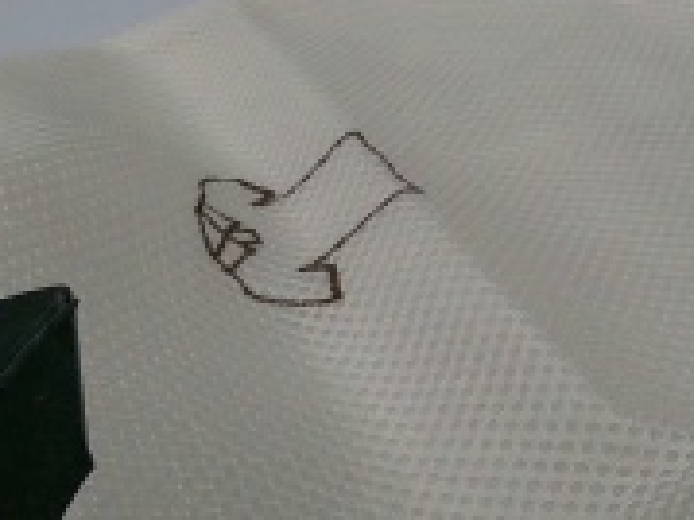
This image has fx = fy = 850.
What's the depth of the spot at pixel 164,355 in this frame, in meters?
~0.187 meters

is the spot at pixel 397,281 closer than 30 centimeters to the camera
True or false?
true

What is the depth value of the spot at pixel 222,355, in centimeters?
~19.1 centimeters

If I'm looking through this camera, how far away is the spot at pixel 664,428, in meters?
~0.162 meters

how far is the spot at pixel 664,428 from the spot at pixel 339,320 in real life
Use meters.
~0.076 meters

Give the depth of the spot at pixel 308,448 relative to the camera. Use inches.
~6.9 inches

